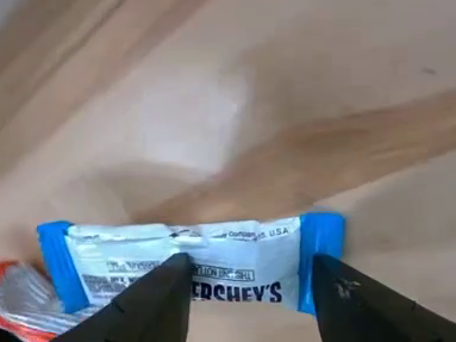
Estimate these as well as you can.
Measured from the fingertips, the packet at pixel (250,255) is 1 cm away.
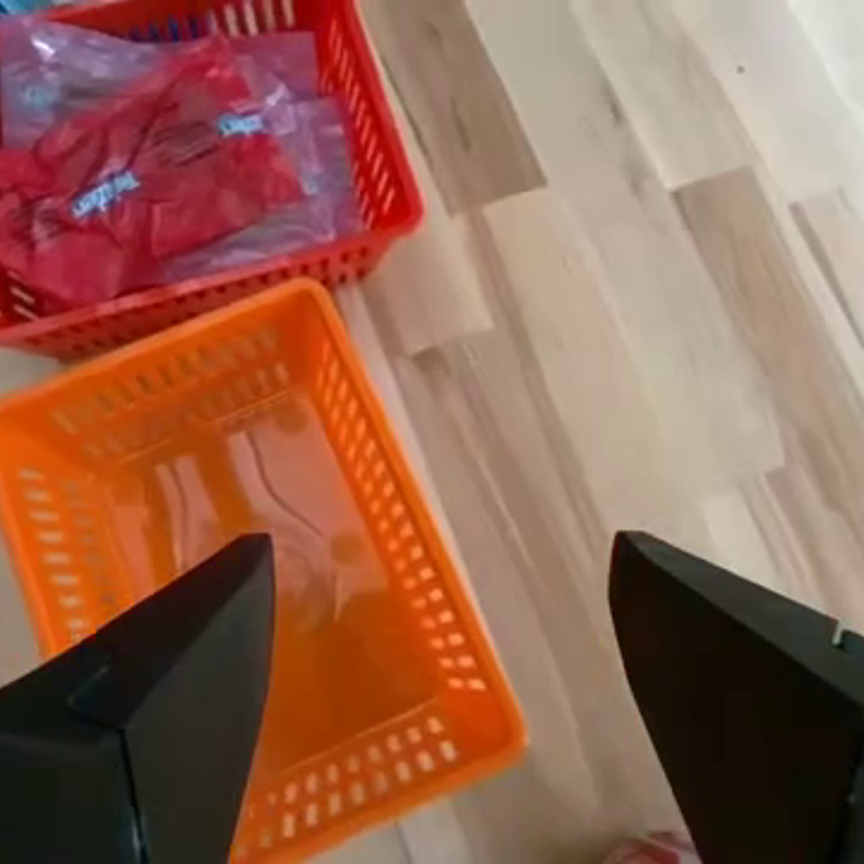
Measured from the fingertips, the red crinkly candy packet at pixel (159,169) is 20 cm away.
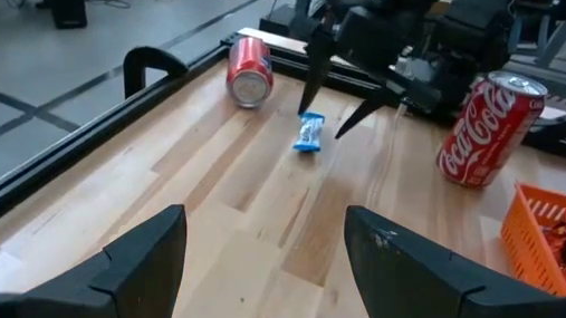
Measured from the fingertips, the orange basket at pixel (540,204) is 37 cm away.
